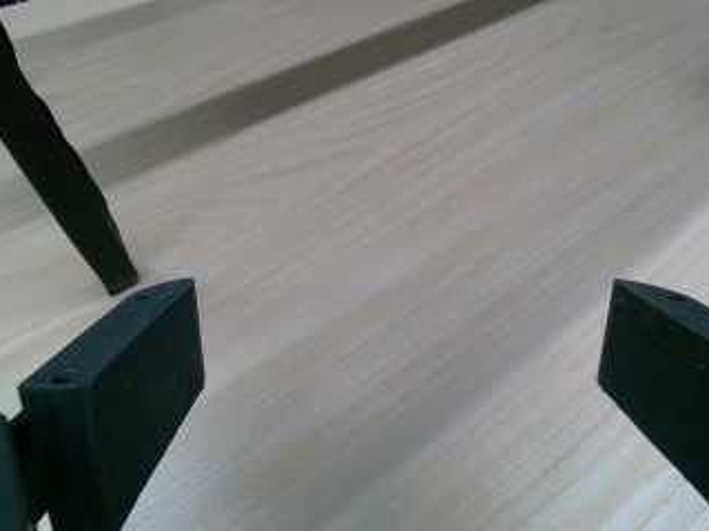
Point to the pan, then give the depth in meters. I can't answer that: there isn't a pan in the photo.
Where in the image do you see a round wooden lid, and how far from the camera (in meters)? I can't answer that: there isn't a round wooden lid in the photo.
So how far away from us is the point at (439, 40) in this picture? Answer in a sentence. I'd say 0.449 m.
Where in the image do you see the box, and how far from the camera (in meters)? I can't find the box in this picture.
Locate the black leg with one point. (56, 167)
